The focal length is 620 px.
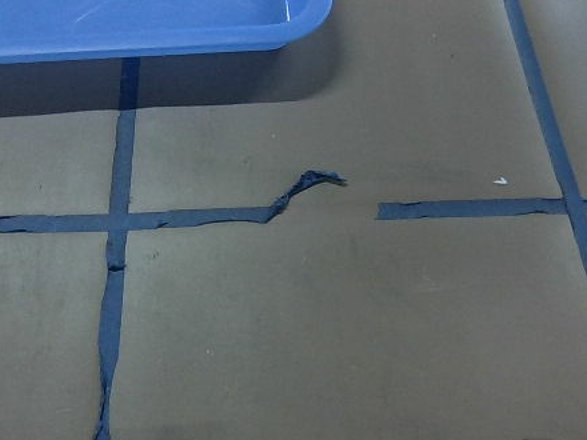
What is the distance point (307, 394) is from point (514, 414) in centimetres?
9.2

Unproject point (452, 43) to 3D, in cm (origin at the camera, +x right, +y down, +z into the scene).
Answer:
(9.7, -10.7, 38.1)

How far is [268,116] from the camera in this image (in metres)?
0.351

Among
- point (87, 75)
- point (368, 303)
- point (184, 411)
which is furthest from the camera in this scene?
point (87, 75)

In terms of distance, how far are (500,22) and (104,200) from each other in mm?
263

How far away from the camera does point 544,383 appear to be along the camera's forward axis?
283 millimetres

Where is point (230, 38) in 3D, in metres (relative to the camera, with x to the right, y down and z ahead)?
(-0.034, -0.098, 0.336)

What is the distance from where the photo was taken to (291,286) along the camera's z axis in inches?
11.90

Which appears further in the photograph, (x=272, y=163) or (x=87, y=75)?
(x=87, y=75)

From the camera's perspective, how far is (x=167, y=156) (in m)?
0.336

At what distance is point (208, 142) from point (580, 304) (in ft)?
0.681

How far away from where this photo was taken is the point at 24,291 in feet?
0.975

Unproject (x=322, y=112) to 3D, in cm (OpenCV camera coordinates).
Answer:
(1.6, -6.1, 35.3)

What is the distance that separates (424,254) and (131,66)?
0.201 m

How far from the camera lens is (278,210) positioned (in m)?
0.321

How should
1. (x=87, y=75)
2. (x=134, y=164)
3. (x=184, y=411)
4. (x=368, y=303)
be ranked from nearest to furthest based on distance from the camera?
(x=184, y=411), (x=368, y=303), (x=134, y=164), (x=87, y=75)

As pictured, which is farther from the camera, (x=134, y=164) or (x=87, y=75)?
(x=87, y=75)

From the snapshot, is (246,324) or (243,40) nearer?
(246,324)

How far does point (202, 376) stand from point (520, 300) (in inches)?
6.17

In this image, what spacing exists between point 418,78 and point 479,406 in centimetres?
19.0

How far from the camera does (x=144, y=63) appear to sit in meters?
0.367

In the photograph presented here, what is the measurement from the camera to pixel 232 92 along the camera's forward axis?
35.8cm

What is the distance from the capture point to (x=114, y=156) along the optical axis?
33.5cm
